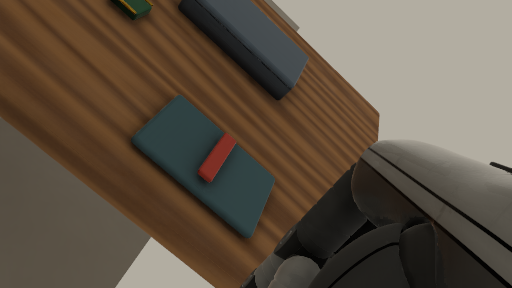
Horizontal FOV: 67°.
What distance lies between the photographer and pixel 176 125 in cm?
48.3

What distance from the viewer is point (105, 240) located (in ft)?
3.891

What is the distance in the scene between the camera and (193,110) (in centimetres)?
52.0

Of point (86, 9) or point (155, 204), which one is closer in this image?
point (155, 204)

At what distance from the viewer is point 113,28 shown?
1.741 feet

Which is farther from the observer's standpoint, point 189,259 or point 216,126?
point 216,126

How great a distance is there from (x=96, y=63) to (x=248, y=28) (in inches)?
11.79

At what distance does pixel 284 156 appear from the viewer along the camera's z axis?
24.31 inches

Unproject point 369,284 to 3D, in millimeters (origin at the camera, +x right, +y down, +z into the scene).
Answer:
(23, 28, 79)

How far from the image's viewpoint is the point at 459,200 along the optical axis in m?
0.077

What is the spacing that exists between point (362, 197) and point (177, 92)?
0.456 m

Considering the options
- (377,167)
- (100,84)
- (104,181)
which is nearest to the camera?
(377,167)

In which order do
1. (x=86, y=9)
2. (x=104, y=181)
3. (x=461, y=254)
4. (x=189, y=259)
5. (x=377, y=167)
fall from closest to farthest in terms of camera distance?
(x=461, y=254) < (x=377, y=167) < (x=104, y=181) < (x=189, y=259) < (x=86, y=9)

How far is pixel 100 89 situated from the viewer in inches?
17.87

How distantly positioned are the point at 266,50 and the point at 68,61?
339mm

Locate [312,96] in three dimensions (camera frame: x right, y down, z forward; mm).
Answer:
(117, -98, 810)

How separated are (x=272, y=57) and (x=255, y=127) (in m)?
0.147

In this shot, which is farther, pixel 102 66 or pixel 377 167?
pixel 102 66

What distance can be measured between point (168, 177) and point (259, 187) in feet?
0.420

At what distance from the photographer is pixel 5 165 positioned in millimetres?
1124

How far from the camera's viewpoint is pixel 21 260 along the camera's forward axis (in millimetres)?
1013

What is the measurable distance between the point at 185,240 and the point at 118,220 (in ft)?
3.019

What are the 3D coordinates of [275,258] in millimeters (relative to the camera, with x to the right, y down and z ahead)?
(7, 43, 148)
